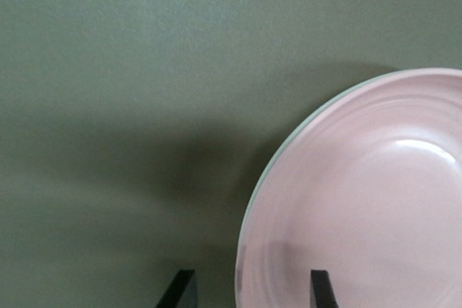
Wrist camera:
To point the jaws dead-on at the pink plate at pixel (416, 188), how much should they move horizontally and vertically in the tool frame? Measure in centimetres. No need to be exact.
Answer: 9 cm to the right, 3 cm up.
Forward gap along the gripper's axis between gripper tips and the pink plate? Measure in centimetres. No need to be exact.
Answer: 6 cm.
